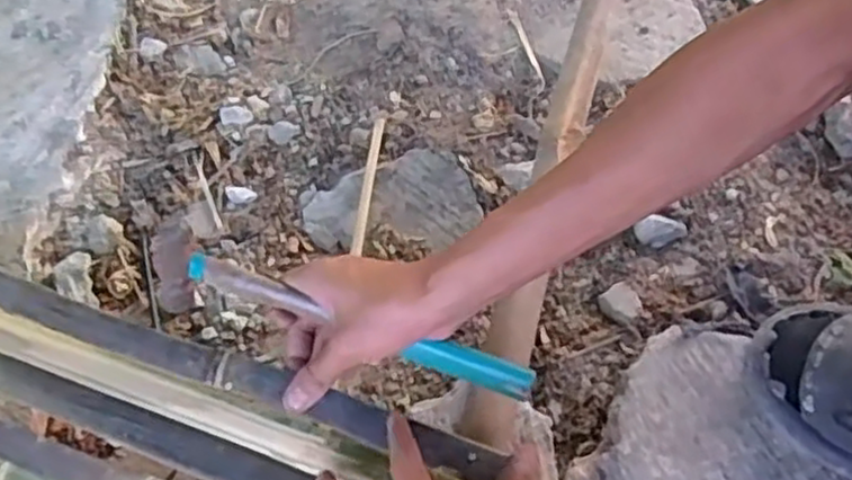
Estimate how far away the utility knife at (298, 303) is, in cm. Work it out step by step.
Edge pixels: (186, 265), (532, 388)
Real size parallel to the image plane ≈ 25.8 cm
Apparent size = √((532 − 186)² + (388 − 265)²) = 367 px
Focal length ≈ 810 px
Depth = focal length × real size ÷ apparent size = 810 × 25.8 ÷ 367 = 56.9 cm
